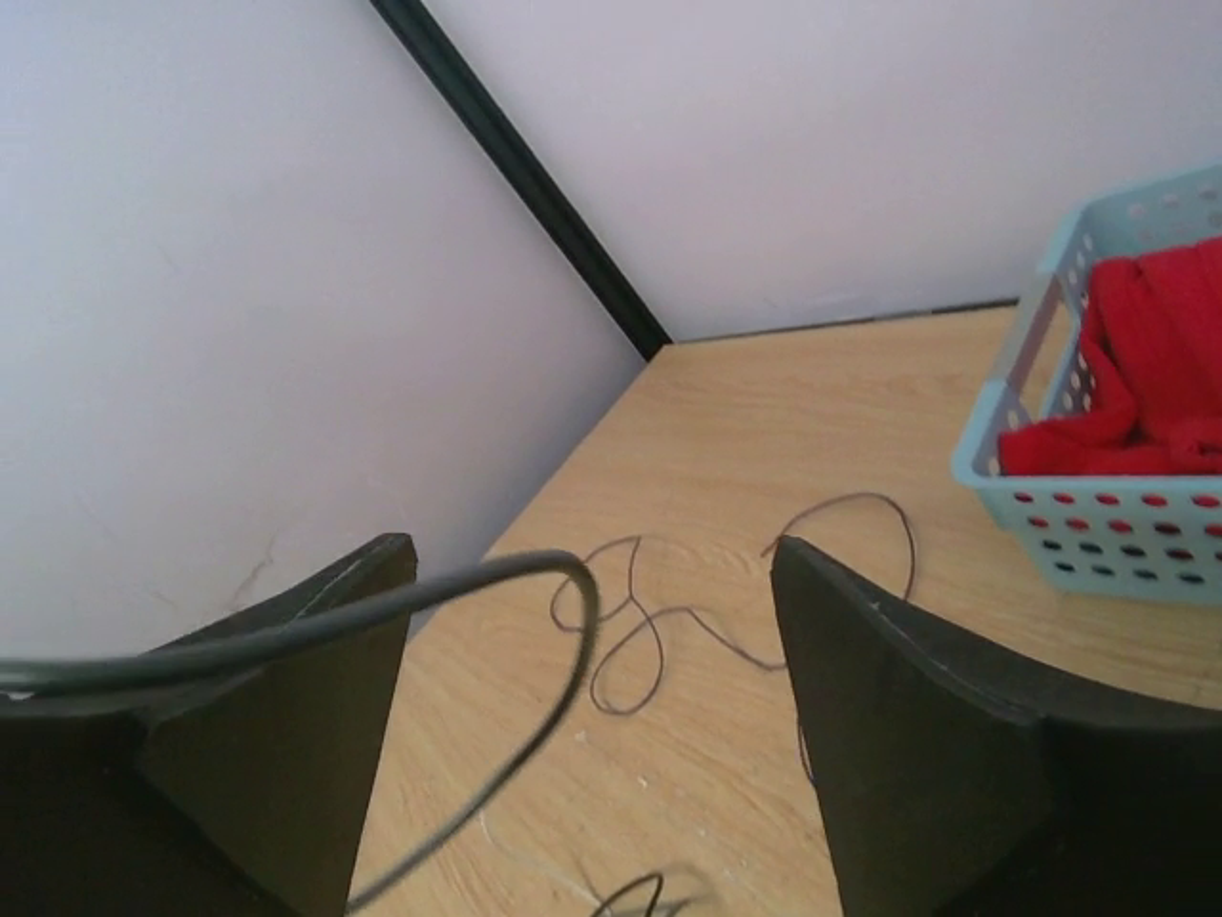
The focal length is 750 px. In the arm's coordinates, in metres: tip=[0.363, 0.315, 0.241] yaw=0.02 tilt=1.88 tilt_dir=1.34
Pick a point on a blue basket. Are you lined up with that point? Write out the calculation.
Blue basket: pixel (1110, 535)
Going straight down, the gripper lands: below the picture
Error right in the picture ≈ 0.111 m
Error up in the picture ≈ 0.120 m
Picture right, in the arm's axes = (cos(yaw), sin(yaw)) = (cos(0.02), sin(0.02)) = (1.000, 0.020)
Picture up, in the arm's axes = (-sin(yaw), cos(yaw)) = (-0.020, 1.000)
Move = error right · picture right + error up · picture up = 0.111 · (1.000, 0.020) + 0.120 · (-0.020, 1.000) = (0.109, 0.122) m
Target = tip + move = (0.363, 0.315) + (0.109, 0.122) = (0.472, 0.437) m
Length of the move = √(0.109² + 0.122²) = 0.164 m
Lined up (within 0.02 m)? 0.164 ≥ 0.02, so no
